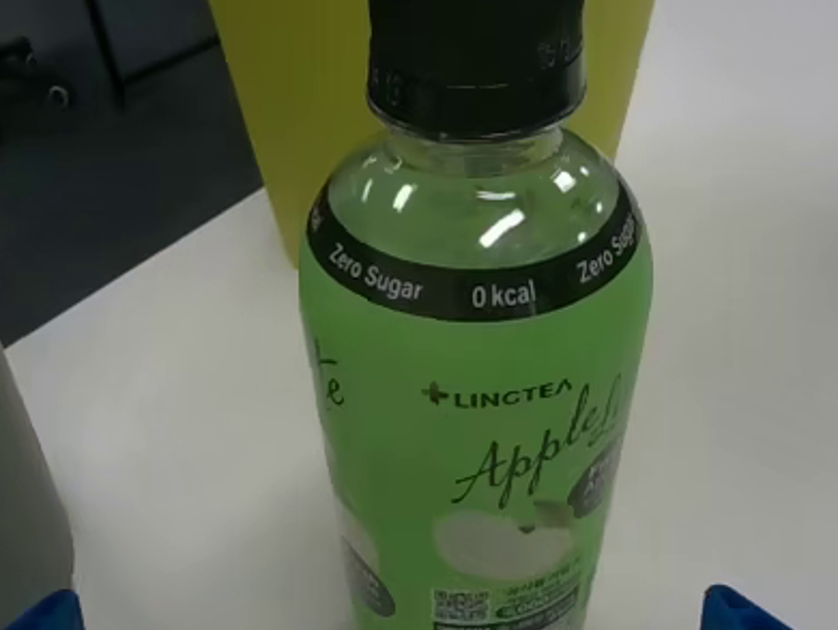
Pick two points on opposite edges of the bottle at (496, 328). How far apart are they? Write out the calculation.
Physical span ≈ 5.6 cm
Edge pixels: (306, 328), (643, 328)
Span in pixels = 643 − 306 = 337 px
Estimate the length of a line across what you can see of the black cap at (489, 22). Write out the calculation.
Physical span ≈ 2.9 cm
Edge pixels: (371, 20), (582, 24)
Span in pixels = √((582 − 371)² + (24 − 20)²) = 211 px
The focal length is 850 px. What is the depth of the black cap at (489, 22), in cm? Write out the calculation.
Distance = focal length × physical span / span in pixels = 850 × 2.9 / 211 = 11.7 cm
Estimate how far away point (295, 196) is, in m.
0.35
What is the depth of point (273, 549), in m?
0.29
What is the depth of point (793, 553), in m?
0.28
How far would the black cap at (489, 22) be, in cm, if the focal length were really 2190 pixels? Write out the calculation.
Distance = focal length × physical span / span in pixels = 2190 × 2.9 / 211 = 30.1 cm
